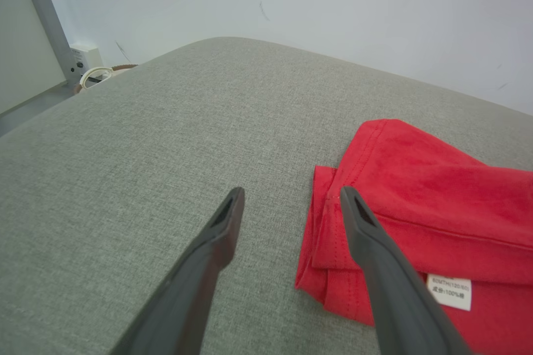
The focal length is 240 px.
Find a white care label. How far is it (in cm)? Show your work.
Pixel: (448, 291)
Endpoints: (447, 305), (451, 277)
Apparent size = sqrt((451 - 447)^2 + (305 - 277)^2) = 28 px
Physical size ≈ 1.5 cm
Distance = focal length * physical size / apparent size = 240 * 1.5 / 28 = 12.9 cm
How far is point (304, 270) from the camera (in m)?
0.137
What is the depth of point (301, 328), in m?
0.124
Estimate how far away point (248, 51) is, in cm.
34.2
